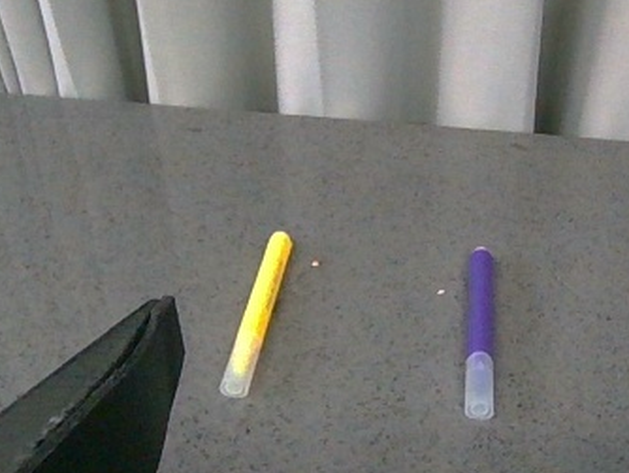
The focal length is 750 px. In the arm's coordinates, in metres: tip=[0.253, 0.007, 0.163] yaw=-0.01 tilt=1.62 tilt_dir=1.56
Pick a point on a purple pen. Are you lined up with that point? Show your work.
Purple pen: at (481, 319)
Spot straight below the gripper: below the picture
Error right in the picture ≈ 0.042 m
Error up in the picture ≈ 0.278 m
Picture right, in the arm's axes = (cos(yaw), sin(yaw)) = (cos(-0.01), sin(-0.01)) = (1.000, -0.010)
Picture up, in the arm's axes = (-sin(yaw), cos(yaw)) = (0.010, 1.000)
Move = error right * picture right + error up * picture up = 0.042 * (1.000, -0.010) + 0.278 * (0.010, 1.000) = (0.045, 0.278) m
Goal = tip + move = (0.253, 0.007) + (0.045, 0.278) = (0.298, 0.285) m
Length of the move = sqrt(0.045^2 + 0.278^2) = 0.282 m
Lined up (within 0.02 m)? 0.282 >= 0.02, so no
